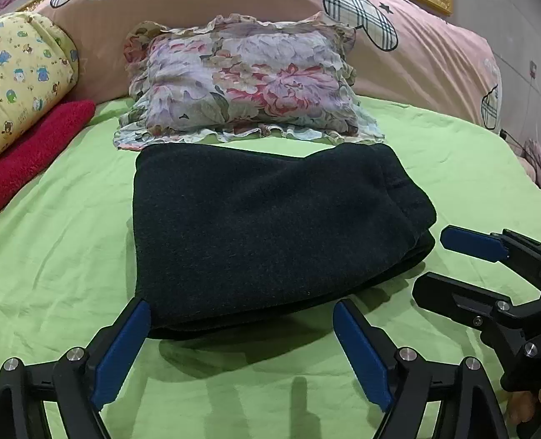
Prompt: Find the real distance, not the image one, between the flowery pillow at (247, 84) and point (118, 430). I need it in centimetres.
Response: My estimate is 46.6 cm.

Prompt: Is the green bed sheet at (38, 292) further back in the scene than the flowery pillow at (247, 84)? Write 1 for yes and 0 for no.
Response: 0

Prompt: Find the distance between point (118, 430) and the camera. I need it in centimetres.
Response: 9.5 cm, roughly.

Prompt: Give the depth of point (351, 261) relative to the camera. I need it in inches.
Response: The depth is 6.4 in.

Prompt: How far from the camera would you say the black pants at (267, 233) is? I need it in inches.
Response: I'd say 6.2 in.

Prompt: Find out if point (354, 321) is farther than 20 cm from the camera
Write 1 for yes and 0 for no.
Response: 0

